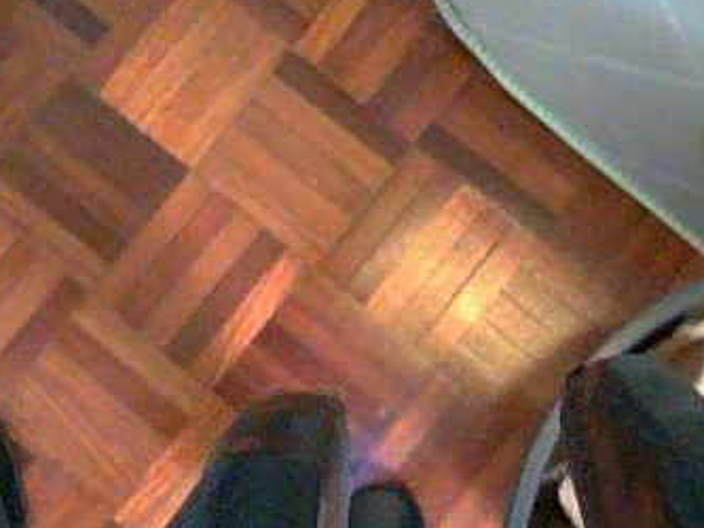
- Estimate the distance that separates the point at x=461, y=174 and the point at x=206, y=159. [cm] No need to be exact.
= 20
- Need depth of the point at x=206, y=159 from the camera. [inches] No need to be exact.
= 27
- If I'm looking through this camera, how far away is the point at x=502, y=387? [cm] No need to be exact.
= 64
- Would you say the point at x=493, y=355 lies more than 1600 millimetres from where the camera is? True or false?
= false
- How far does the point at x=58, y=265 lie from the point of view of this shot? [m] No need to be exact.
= 0.70
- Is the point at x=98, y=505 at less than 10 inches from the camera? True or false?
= false
